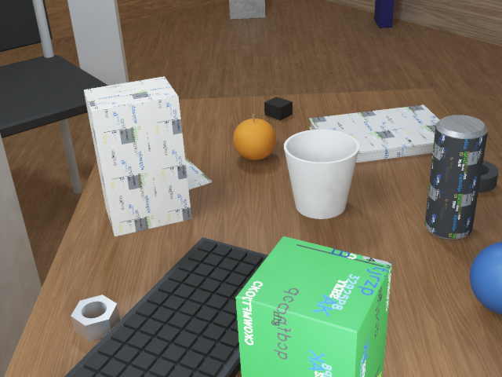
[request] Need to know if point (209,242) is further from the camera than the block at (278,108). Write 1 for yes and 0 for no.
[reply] 0
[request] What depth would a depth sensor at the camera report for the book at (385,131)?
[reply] Roughly 938 mm
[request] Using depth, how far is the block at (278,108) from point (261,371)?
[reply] Roughly 676 mm
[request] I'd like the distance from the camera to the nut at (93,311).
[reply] Roughly 636 mm
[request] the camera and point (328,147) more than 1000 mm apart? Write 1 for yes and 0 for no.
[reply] 0
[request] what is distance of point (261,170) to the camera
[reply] Roughly 885 mm
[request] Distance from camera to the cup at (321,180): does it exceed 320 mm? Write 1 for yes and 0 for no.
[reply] 1
